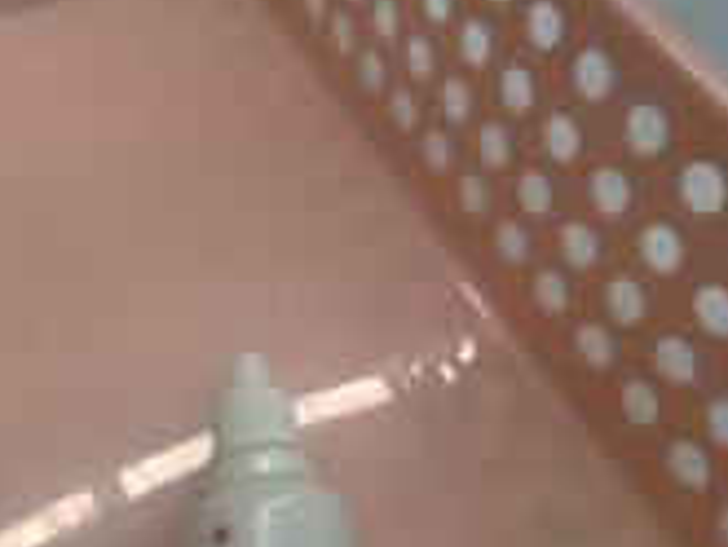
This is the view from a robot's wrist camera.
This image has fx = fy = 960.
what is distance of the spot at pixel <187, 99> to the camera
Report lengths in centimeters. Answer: 25.6 cm
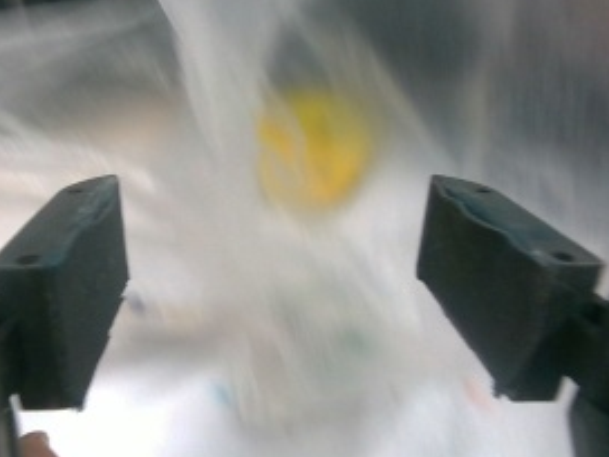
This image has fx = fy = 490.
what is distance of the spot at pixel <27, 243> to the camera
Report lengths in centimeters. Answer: 7.7 cm
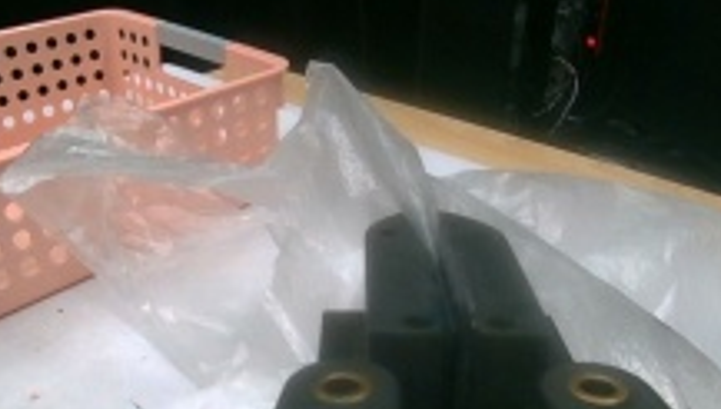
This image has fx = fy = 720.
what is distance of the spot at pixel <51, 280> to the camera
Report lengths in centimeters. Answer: 36.6 cm
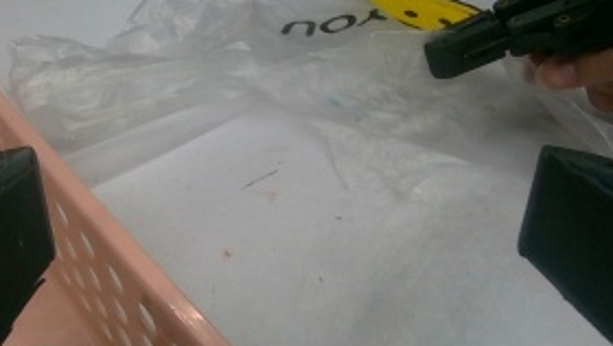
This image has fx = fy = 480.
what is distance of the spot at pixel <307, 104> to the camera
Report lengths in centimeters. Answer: 30.7 cm
